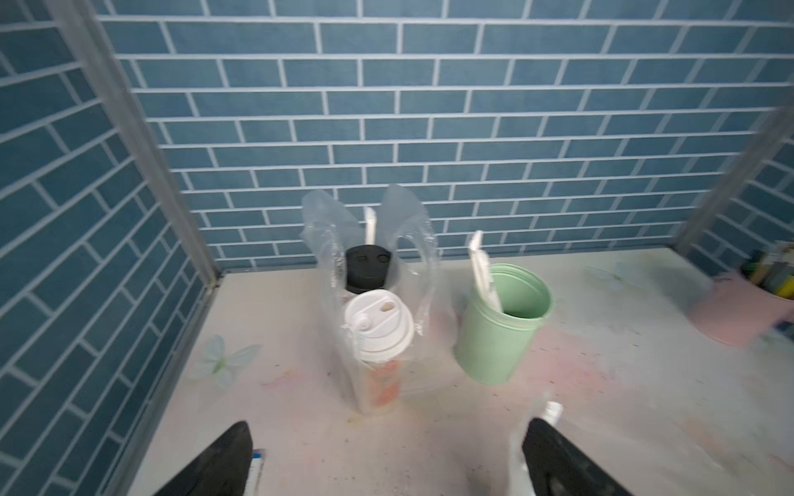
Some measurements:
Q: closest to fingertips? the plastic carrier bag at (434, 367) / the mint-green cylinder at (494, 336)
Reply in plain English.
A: From the fingertips, the nearer of the plastic carrier bag at (434, 367) and the mint-green cylinder at (494, 336) is the mint-green cylinder.
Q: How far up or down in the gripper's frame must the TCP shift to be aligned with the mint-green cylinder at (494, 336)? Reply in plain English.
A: The TCP, moving up or down in the end effector's frame to center on the mint-green cylinder at (494, 336), needs to go 17.2 cm down.
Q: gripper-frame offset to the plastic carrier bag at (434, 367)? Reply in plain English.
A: Using the gripper's own axes, the move from the fingertips to the plastic carrier bag at (434, 367) is 7.9 cm right, 26.8 cm down and 28.5 cm forward.
